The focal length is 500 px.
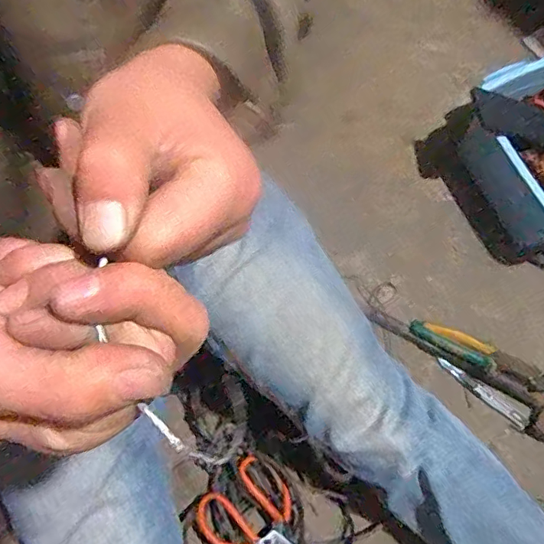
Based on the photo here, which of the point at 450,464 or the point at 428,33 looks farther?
the point at 428,33

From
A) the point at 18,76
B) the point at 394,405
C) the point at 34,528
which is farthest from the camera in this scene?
the point at 394,405

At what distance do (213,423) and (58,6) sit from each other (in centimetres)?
62.0

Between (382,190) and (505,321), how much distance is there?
302mm

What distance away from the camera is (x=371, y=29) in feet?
3.495

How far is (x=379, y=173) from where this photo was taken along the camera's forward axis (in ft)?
3.011

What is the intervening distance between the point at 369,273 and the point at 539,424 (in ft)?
1.070

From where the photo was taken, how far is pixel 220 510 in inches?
26.98

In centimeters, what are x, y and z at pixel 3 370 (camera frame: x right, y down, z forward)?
(-7.8, 2.9, 14.6)

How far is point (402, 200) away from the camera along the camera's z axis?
2.945 ft

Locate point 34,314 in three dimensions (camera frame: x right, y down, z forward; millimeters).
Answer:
(-72, 13, 153)

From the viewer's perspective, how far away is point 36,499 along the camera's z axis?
465mm

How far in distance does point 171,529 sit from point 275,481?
0.671 feet

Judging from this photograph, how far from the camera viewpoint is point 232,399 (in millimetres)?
747

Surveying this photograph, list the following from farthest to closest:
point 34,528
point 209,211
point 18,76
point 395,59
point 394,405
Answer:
point 395,59
point 394,405
point 34,528
point 18,76
point 209,211

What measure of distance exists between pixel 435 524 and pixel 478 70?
0.814m

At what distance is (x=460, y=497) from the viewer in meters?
0.568

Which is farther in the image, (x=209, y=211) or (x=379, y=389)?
(x=379, y=389)

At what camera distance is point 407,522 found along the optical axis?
0.626 metres

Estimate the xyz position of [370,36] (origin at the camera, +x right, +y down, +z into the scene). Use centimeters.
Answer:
(20.9, -49.9, 105.3)

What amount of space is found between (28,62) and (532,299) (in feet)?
2.662

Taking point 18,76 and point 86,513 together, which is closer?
point 18,76

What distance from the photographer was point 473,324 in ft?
2.622
